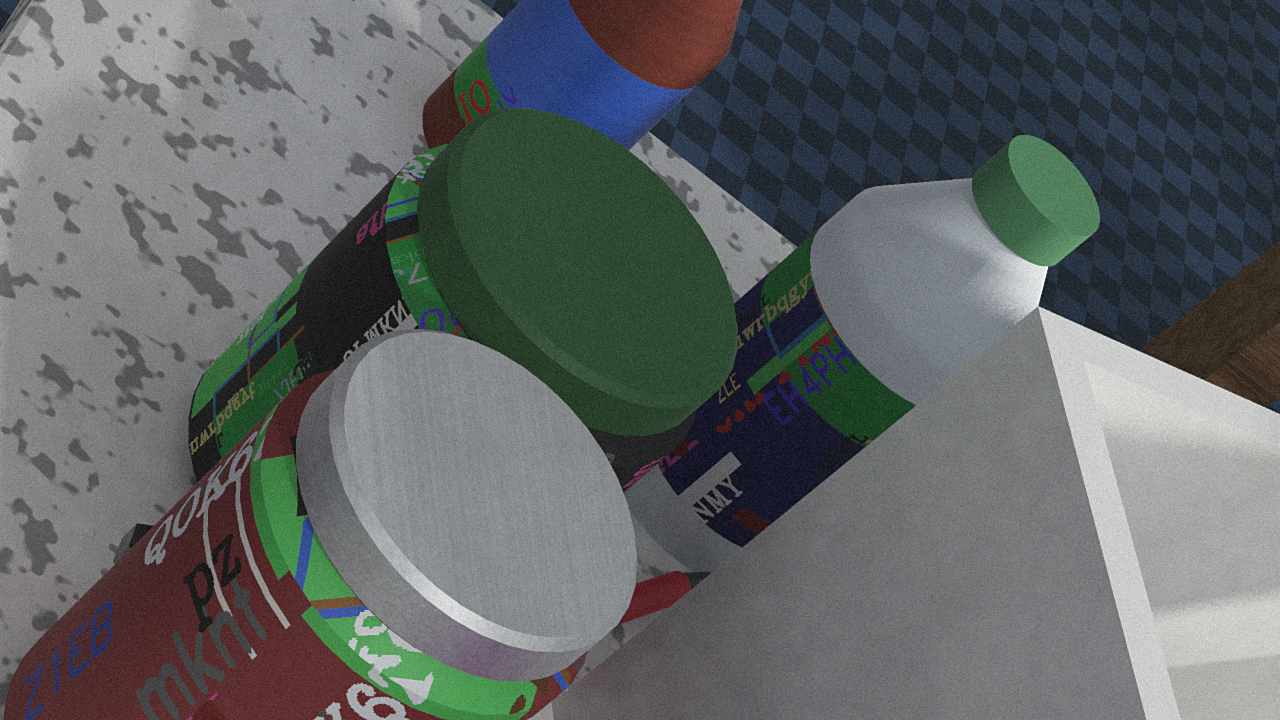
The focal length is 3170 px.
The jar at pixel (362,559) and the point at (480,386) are 53 millimetres apart.
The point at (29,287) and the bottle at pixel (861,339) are 199 millimetres apart.
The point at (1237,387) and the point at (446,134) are 1880 millimetres apart.
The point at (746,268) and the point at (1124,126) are 2373 millimetres apart.
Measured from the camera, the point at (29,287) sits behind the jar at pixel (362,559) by 156 millimetres.
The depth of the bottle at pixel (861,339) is 771 millimetres.
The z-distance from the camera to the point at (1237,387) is 2646 millimetres.
